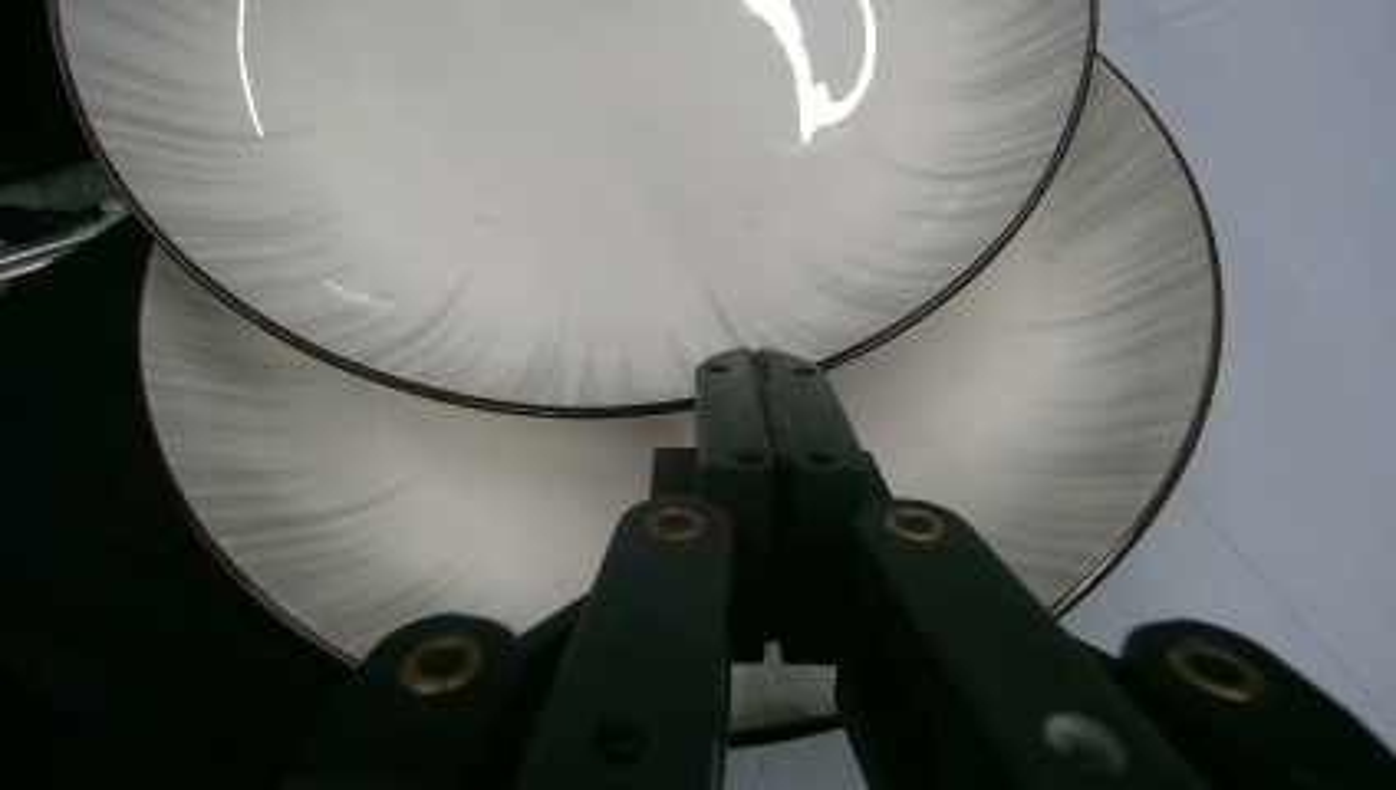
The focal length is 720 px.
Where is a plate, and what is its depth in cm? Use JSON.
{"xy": [525, 199], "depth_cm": 16.4}
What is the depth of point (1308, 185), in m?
0.18
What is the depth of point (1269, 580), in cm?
12.9
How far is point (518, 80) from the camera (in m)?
0.17
